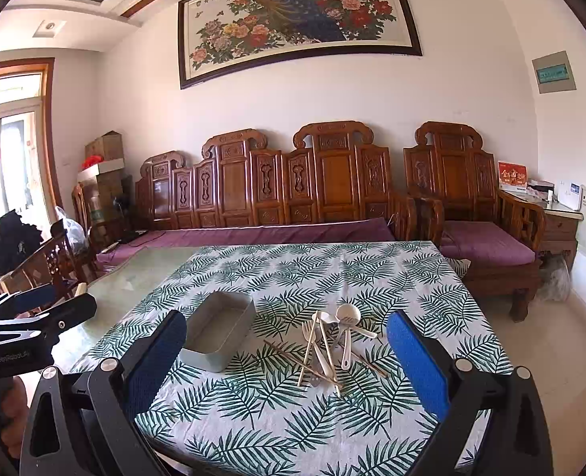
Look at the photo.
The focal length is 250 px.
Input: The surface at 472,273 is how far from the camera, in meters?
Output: 0.849
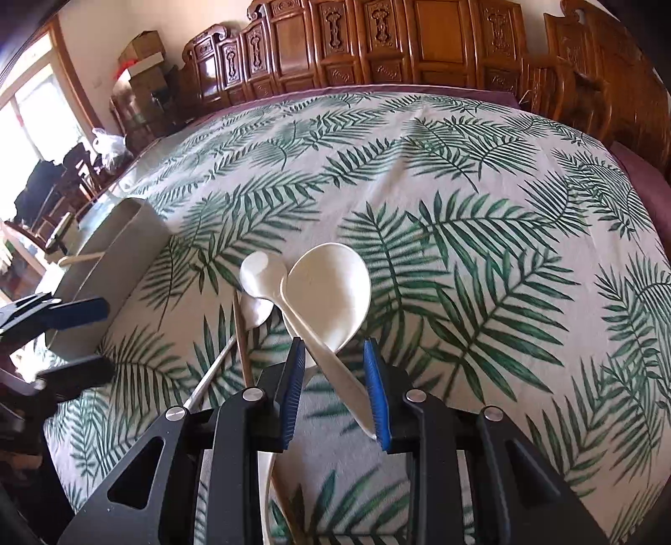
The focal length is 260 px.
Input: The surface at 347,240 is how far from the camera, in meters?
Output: 0.181
